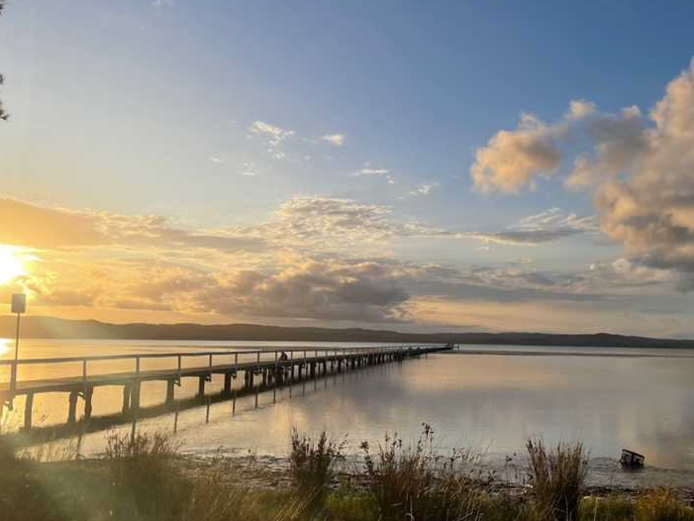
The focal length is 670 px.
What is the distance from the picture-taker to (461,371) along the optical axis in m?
71.1

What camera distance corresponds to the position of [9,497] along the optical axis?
5477mm

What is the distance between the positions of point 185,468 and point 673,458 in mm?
18512

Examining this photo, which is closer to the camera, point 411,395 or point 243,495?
point 243,495

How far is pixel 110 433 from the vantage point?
23.0m

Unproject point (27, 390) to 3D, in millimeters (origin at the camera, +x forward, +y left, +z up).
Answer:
(23353, 10893, -4443)

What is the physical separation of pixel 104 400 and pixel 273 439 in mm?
19196

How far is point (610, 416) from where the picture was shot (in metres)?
33.5

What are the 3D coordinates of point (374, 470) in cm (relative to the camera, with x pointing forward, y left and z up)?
(914, -38, -288)

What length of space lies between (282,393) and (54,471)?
3461 centimetres

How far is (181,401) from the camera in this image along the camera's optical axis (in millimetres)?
36128

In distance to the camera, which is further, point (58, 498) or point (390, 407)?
point (390, 407)

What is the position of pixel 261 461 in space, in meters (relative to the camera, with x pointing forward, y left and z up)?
(18.04, 2.27, -5.38)

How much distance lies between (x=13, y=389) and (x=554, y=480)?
17.1 m

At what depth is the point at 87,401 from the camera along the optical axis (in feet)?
90.1

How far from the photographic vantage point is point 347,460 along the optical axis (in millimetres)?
18604

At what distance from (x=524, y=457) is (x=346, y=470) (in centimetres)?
687

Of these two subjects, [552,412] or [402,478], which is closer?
[402,478]

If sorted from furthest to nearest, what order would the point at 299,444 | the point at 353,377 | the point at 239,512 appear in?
1. the point at 353,377
2. the point at 299,444
3. the point at 239,512

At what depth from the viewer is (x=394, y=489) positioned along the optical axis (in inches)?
315

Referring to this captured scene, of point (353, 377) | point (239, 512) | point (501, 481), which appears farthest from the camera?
point (353, 377)

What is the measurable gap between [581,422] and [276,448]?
53.8 ft

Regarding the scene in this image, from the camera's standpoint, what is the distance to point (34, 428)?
69.6 feet
